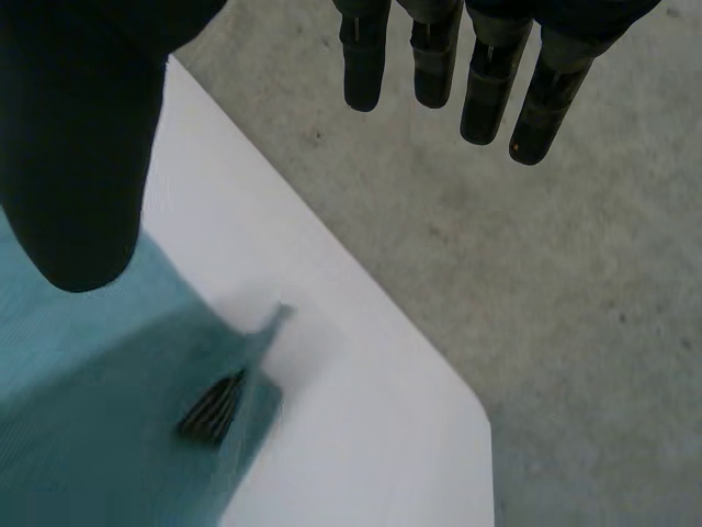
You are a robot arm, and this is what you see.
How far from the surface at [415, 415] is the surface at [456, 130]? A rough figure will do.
339 millimeters
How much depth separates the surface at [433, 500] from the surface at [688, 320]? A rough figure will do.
136 millimeters
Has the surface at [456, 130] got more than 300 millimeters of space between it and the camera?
yep
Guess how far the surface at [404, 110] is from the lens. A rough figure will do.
545 millimeters
